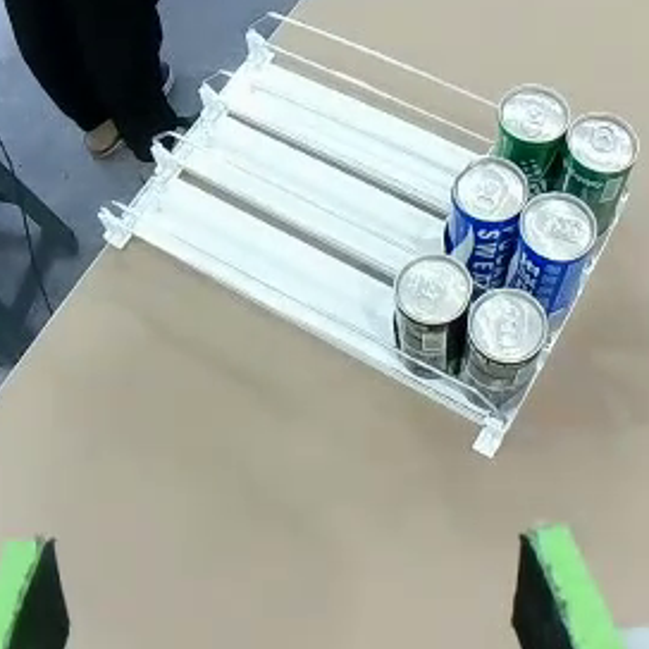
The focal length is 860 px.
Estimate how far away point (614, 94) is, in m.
0.755
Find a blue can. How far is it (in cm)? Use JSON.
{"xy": [492, 184], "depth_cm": 56.6}
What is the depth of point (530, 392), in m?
0.649
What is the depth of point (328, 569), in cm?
61.1
